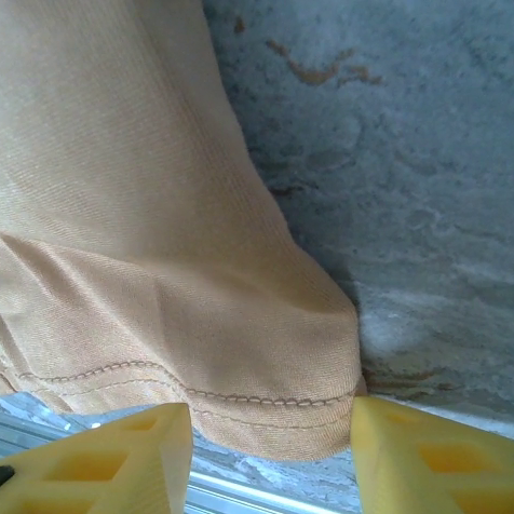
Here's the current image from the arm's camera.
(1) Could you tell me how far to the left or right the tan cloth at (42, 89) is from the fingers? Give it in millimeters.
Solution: 34 millimeters to the left
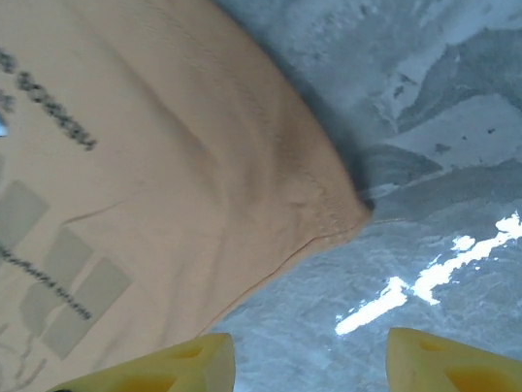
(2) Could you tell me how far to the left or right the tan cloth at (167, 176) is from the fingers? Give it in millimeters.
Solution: 52 millimeters to the left
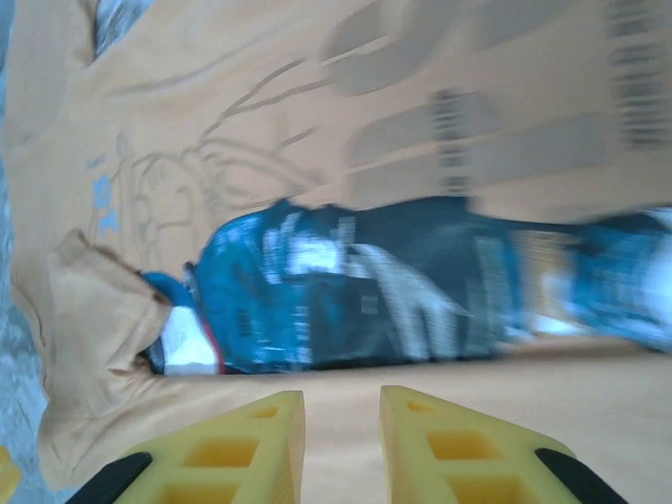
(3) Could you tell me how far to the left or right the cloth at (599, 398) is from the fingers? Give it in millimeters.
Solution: 89 millimeters to the right
